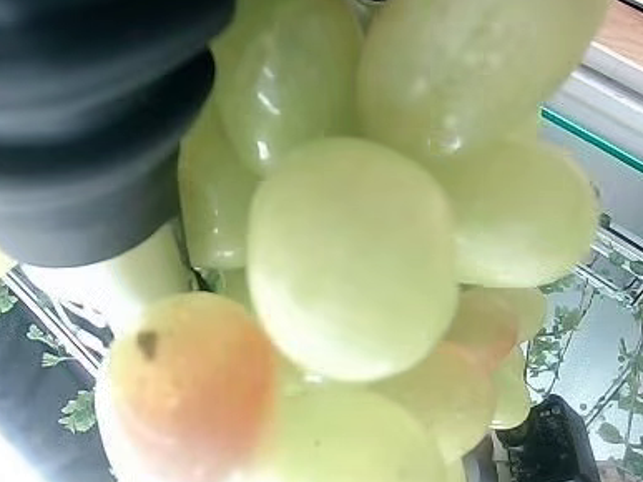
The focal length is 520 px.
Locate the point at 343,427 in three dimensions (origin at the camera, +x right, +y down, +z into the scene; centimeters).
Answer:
(0.3, 2.8, 8.0)

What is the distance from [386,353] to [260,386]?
0.075ft

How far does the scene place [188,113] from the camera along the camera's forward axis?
0.212 ft

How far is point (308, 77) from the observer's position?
77 mm

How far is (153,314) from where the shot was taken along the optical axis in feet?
0.243

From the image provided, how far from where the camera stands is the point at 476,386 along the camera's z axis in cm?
9.0

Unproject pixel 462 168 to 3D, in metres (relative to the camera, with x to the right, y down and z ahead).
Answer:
(0.020, -0.010, 0.076)

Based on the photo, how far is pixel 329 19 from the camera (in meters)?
0.077

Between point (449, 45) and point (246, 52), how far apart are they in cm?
2.9

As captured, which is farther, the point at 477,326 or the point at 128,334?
the point at 477,326

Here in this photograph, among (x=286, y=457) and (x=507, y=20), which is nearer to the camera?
(x=507, y=20)

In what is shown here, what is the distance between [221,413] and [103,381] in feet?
0.062

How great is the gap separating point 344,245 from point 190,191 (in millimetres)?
34

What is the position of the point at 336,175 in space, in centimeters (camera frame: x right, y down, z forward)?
(0.2, -0.8, 6.6)

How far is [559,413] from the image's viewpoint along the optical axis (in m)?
0.259

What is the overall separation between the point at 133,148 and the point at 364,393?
5.0 cm

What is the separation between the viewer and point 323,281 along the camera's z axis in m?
0.065

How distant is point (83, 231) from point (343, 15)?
0.049 m

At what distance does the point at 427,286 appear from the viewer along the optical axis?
0.220 ft

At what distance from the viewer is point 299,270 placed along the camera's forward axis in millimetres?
65
